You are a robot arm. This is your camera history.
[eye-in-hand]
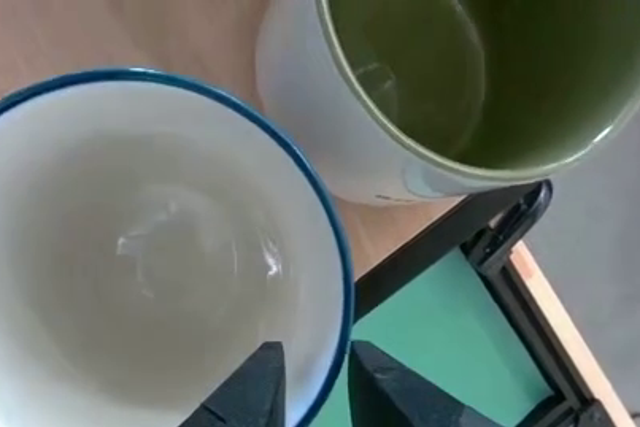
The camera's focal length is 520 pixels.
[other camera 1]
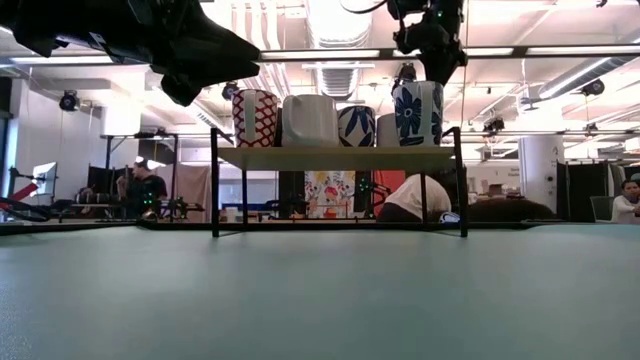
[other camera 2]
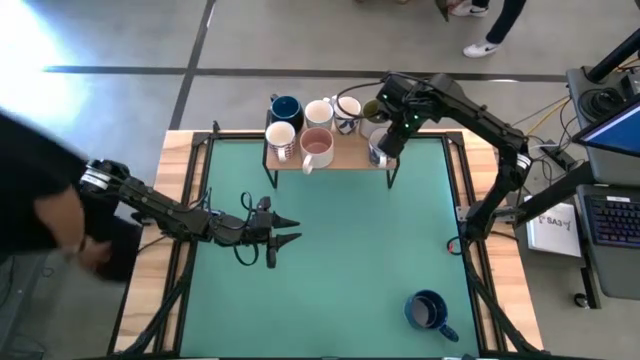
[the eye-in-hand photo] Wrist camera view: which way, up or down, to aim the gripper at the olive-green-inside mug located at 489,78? up
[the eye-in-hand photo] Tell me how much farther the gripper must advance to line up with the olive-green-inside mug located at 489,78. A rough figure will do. 128 mm
